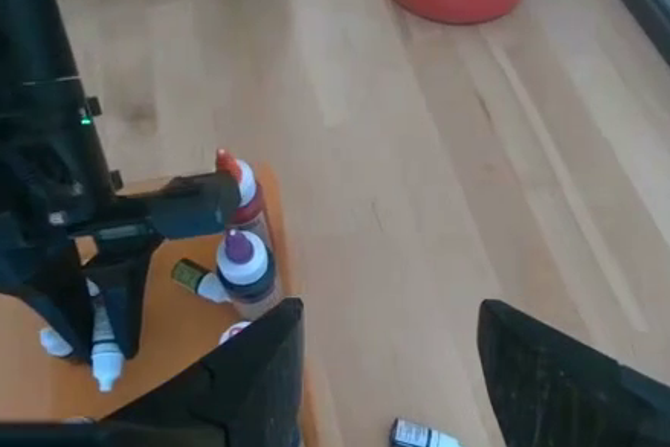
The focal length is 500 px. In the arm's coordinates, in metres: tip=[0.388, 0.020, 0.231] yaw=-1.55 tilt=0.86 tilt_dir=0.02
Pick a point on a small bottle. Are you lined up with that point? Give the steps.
Small bottle: pixel (417, 440)
Where the gripper would land, going straight down: (358, 445)
Error right in the picture: about 0.036 m
Error up in the picture: about 0.001 m
Picture right, in the arm's axes = (cos(yaw), sin(yaw)) = (cos(-1.55), sin(-1.55)) = (0.021, -1.000)
Picture up, in the arm's axes = (-sin(yaw), cos(yaw)) = (1.000, 0.021)
Move = error right * picture right + error up * picture up = 0.036 * (0.021, -1.000) + 0.001 * (1.000, 0.021) = (0.002, -0.036) m
Target = tip + move = (0.388, 0.020) + (0.002, -0.036) = (0.390, -0.016) m
Length of the move = sqrt(0.002^2 + (-0.036)^2) = 0.036 m
Lined up (within 0.02 m)? 0.036 >= 0.02, so no
